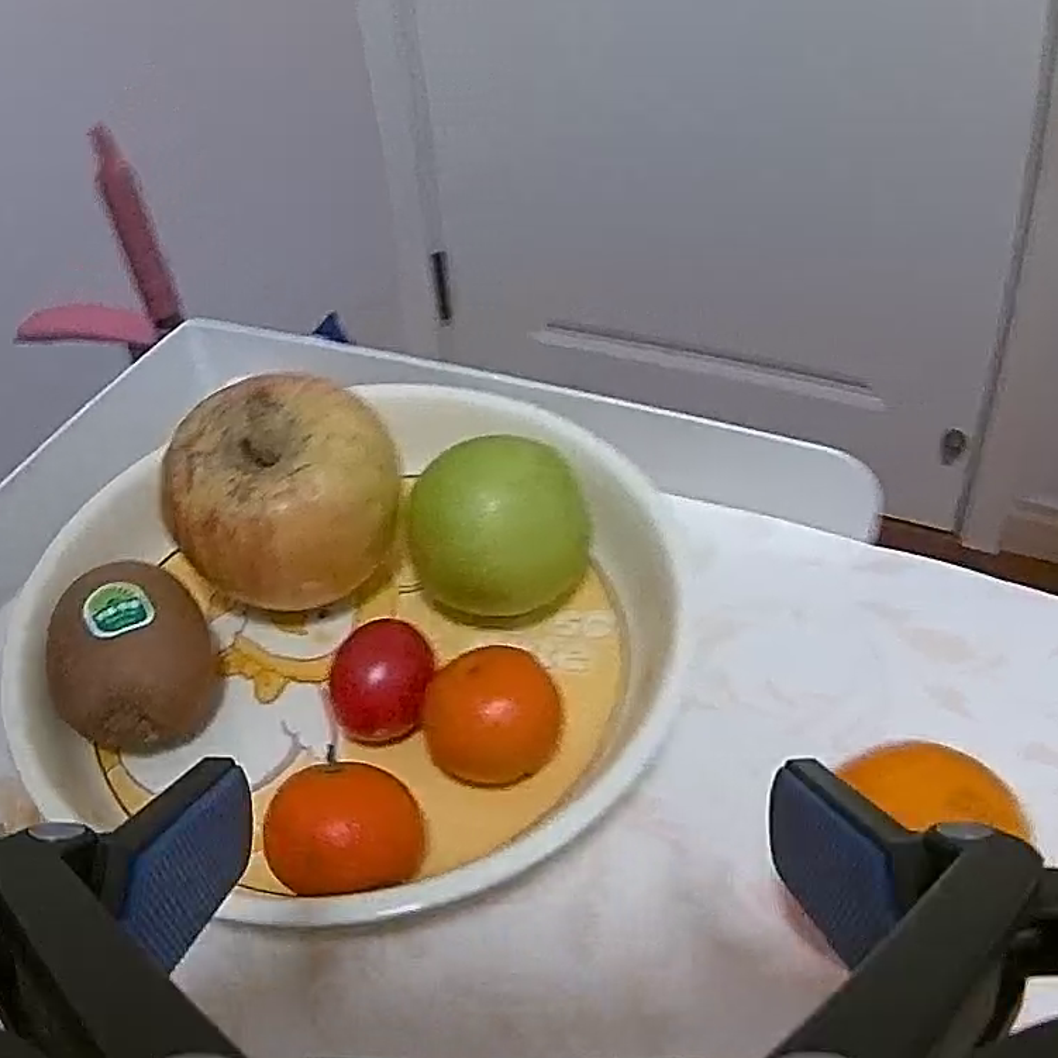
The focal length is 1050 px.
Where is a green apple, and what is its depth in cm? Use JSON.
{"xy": [500, 523], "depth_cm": 28.9}
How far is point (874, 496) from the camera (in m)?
0.315
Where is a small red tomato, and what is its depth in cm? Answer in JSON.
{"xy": [383, 669], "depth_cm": 27.0}
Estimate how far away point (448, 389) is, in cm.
35.5
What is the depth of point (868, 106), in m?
1.021
